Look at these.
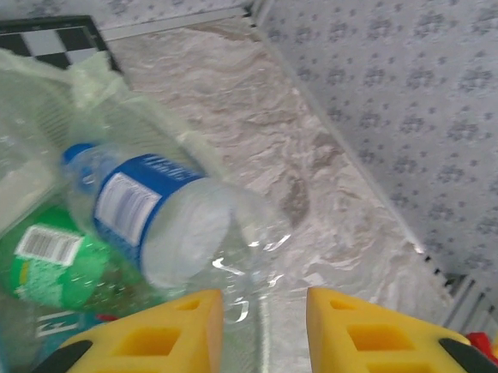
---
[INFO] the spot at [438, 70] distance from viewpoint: 540 mm
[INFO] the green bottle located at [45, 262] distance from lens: 190 mm
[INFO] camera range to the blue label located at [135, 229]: 149 mm
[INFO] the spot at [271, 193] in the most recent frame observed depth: 551 mm
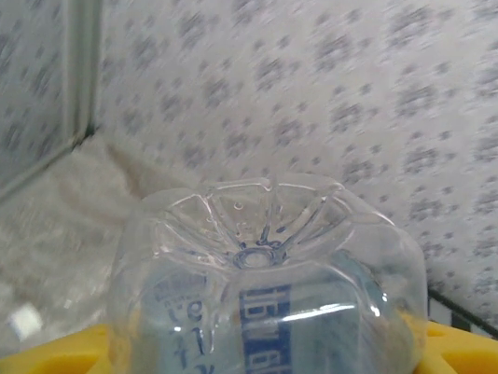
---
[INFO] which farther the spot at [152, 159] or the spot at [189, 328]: the spot at [152, 159]
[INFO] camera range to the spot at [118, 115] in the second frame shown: 619 mm
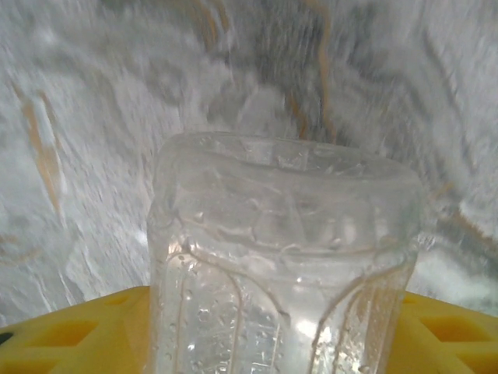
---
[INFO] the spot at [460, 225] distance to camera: 126 mm
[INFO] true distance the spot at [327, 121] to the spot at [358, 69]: 22 mm
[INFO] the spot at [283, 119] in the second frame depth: 516 mm
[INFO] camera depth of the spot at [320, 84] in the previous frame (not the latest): 467 mm
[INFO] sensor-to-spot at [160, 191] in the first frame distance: 149 mm
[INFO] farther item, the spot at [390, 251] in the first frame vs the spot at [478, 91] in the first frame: the spot at [390, 251] in the first frame
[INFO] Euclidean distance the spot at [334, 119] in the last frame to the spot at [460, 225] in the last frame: 69 mm
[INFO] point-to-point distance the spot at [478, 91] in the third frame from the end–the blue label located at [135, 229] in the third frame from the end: 572 mm
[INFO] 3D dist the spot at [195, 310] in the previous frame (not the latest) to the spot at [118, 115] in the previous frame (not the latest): 611 mm
